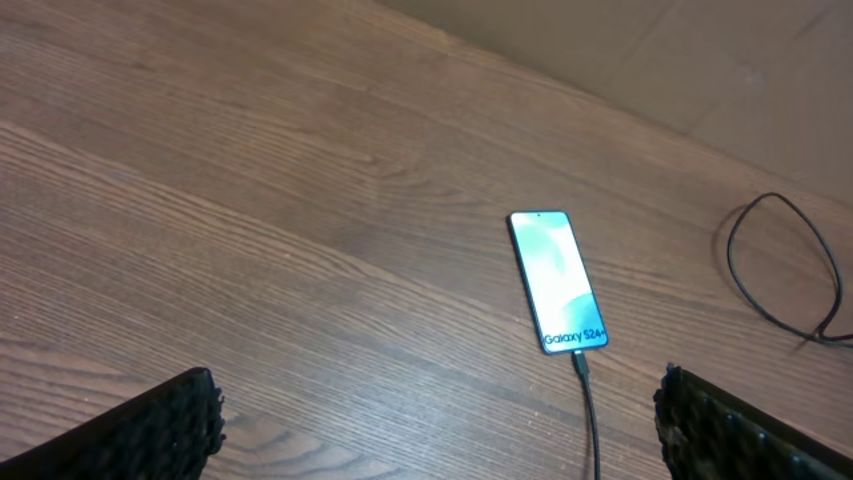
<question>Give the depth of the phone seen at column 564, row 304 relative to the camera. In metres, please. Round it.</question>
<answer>0.45</answer>
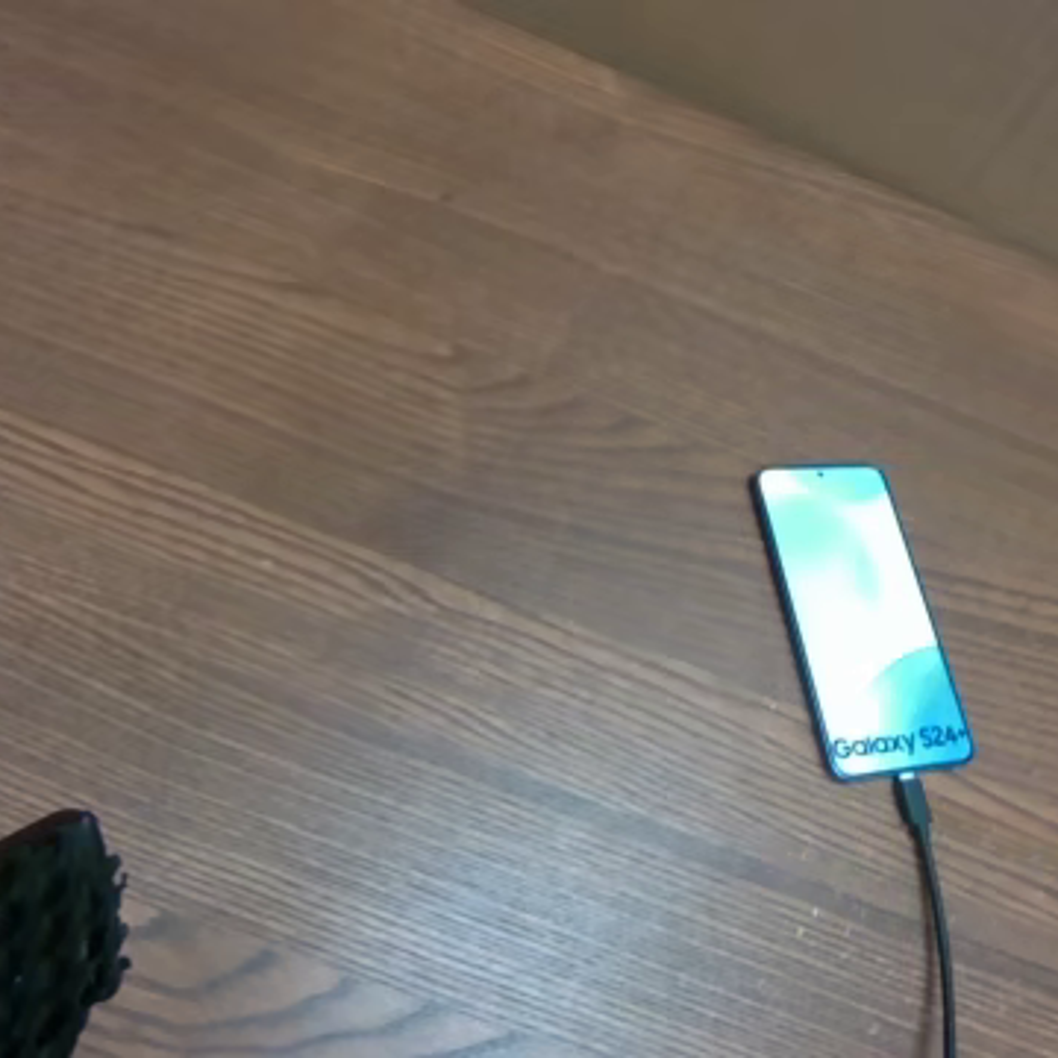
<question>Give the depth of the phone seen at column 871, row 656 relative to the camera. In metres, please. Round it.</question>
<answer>0.45</answer>
